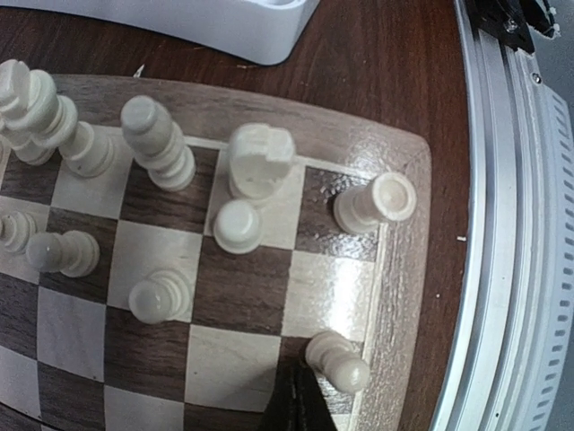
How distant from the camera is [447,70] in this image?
6.11 inches

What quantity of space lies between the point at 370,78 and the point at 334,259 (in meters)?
0.101

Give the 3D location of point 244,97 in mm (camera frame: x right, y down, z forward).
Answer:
(-19, -47, 104)

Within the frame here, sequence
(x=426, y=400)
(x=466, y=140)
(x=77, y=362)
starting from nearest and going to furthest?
1. (x=77, y=362)
2. (x=426, y=400)
3. (x=466, y=140)

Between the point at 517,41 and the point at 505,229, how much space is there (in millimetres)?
161

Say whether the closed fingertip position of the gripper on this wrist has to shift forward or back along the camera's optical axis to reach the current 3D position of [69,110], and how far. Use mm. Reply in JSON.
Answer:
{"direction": "back", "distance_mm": 32}

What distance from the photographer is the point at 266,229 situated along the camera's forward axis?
0.100 meters

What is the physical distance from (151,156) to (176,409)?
84mm

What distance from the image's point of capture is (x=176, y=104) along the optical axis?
0.099 meters

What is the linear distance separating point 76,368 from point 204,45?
0.150 meters

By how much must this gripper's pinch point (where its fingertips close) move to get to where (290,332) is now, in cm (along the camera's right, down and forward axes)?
(-0.3, -1.7, 0.4)

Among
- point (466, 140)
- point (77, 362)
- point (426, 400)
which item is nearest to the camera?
point (77, 362)

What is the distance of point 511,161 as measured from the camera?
0.156 meters

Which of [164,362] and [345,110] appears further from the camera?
[345,110]

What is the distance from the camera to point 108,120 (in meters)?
0.093

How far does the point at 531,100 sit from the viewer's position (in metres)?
0.167

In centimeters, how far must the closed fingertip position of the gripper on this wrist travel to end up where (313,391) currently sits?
1.9

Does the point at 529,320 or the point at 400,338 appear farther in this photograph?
the point at 529,320

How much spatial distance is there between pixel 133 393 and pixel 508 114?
0.254 meters

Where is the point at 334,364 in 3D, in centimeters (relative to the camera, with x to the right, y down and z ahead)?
(1.1, 3.9, 7.8)

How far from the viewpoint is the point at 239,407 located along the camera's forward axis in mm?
91

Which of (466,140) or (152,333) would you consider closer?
(152,333)

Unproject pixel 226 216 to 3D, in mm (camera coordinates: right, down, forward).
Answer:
(-17, -2, 71)

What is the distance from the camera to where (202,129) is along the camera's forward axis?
0.100 meters

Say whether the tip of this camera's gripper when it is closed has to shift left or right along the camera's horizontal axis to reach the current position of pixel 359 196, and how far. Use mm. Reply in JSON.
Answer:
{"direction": "right", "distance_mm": 18}

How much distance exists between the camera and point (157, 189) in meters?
0.095

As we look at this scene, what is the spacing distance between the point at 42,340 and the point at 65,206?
51mm
